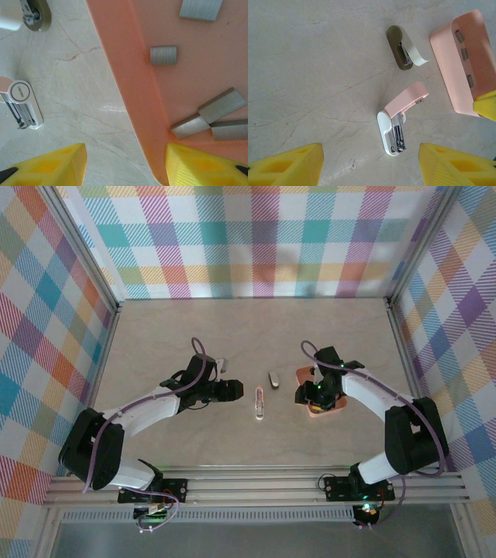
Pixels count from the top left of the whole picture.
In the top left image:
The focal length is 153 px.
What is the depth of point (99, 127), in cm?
16.1
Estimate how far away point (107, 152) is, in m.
0.170
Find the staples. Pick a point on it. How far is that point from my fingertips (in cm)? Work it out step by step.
Where the fingertips would meet: pixel (124, 150), depth ≈ 9.3 cm
Staples: pixel (163, 55), depth ≈ 10.6 cm
Forward = object depth - fingertip depth = 10.6 - 9.3 = 1.3 cm
Right of the fingertips ≈ 2.7 cm
Down from the fingertips ≈ -6.2 cm
Distance = √(forward² + right² + down²) = √(1.3² + 2.7² + (-6.2)²) = 6.9 cm
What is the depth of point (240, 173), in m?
0.057
